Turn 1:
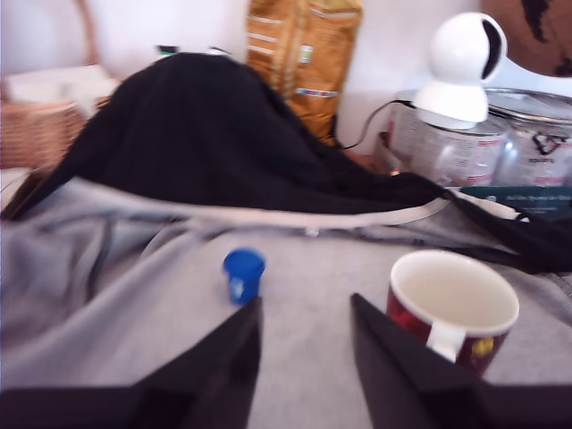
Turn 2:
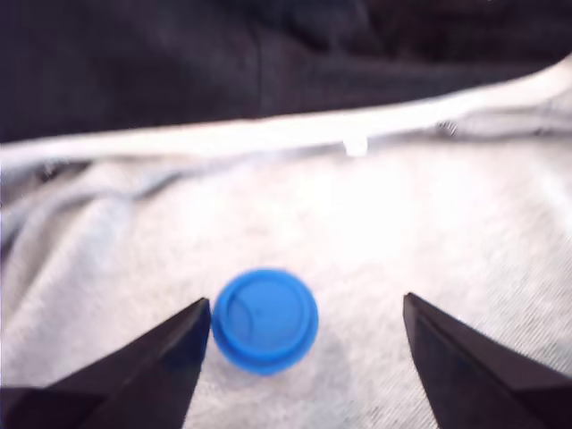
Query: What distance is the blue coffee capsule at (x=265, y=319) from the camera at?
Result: The z-distance from the camera to the blue coffee capsule at (x=265, y=319) is 0.139 metres.
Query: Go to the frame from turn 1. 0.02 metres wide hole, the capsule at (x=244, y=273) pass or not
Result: no
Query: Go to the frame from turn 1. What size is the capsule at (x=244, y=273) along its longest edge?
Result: The estimate for the length of the capsule at (x=244, y=273) is 0.050 metres.
